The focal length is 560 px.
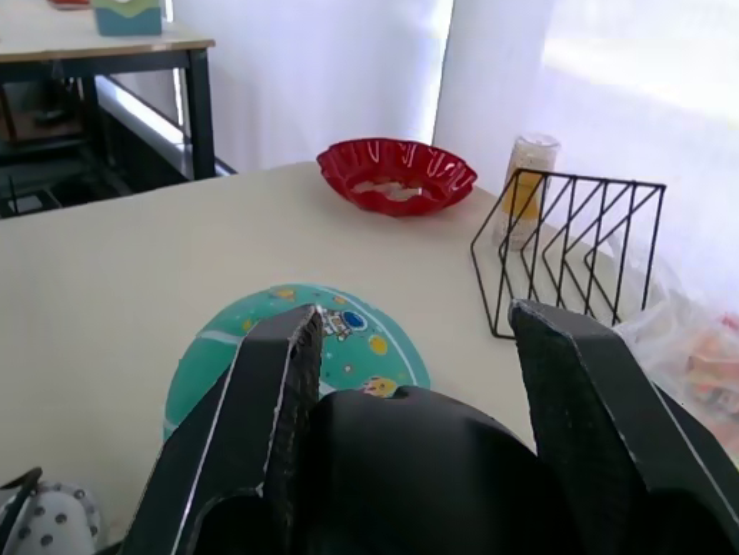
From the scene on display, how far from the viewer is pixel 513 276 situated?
0.70 m

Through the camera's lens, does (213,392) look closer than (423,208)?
Yes

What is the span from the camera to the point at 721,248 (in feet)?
2.44

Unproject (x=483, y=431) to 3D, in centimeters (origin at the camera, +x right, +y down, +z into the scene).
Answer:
(1.6, 2.2, 7.9)

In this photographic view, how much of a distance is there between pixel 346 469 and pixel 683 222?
0.84m

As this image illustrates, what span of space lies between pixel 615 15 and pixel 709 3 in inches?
4.96

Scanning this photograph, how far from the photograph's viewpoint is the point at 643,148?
2.622ft

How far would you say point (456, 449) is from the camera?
7.4 centimetres

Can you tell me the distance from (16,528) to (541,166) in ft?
2.11

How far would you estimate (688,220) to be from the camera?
30.31 inches

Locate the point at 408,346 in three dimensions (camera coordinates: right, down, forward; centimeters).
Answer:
(2.4, 4.3, 34.6)

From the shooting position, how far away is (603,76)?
0.82 m

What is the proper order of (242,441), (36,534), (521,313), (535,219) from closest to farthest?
(242,441) → (521,313) → (36,534) → (535,219)

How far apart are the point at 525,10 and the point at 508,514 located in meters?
0.98

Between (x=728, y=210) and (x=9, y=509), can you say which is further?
(x=728, y=210)

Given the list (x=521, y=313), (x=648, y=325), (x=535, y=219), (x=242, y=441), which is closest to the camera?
(x=242, y=441)

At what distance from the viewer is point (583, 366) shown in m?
0.07

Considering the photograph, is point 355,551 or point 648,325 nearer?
point 355,551

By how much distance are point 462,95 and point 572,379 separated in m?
1.05

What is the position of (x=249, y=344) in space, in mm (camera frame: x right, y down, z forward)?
(-16, 9, 75)

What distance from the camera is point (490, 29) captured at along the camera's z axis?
0.96 metres

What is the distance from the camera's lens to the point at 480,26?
38.69 inches
